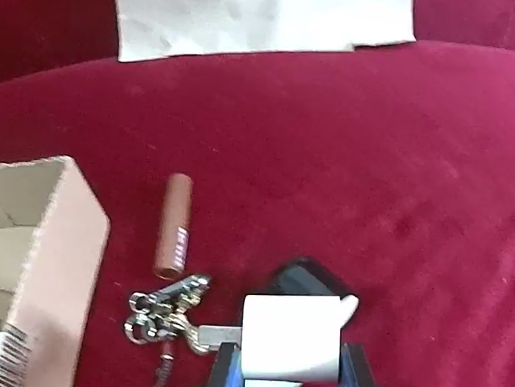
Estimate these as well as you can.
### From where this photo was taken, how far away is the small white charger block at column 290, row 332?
I'd say 0.121 metres.

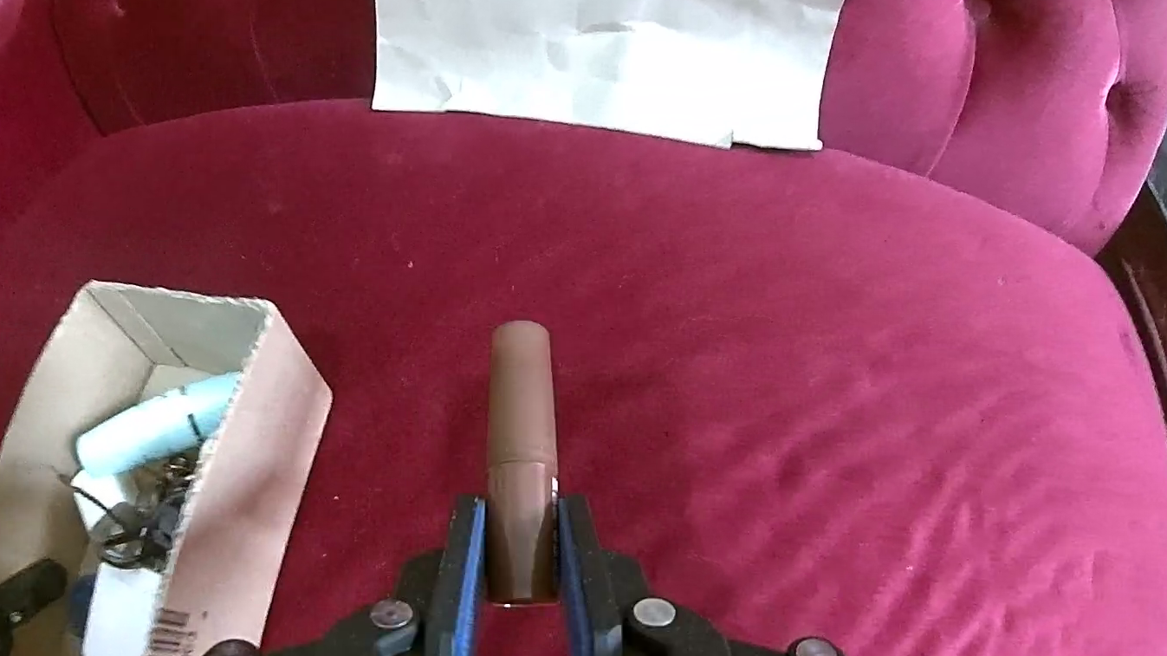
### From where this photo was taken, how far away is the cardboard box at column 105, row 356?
I'd say 0.194 metres.

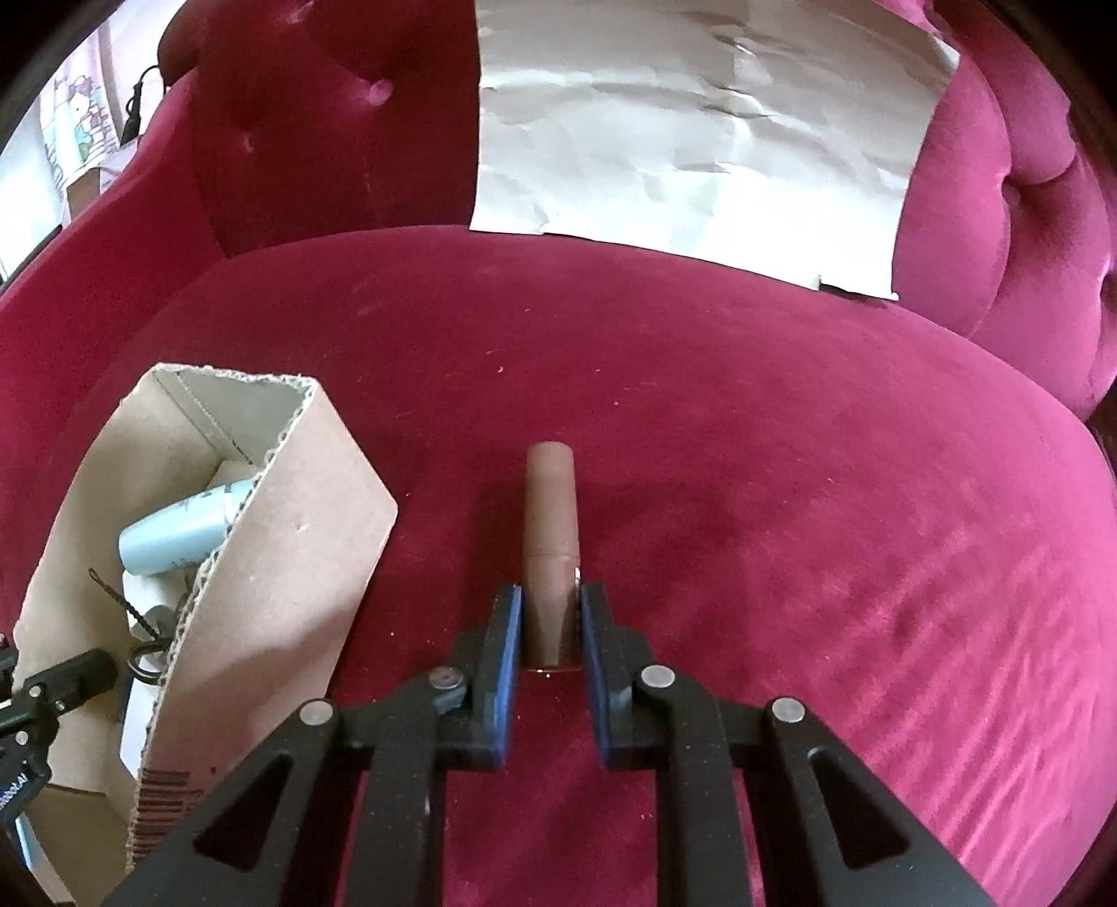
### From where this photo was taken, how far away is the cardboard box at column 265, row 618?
I'd say 0.086 metres.

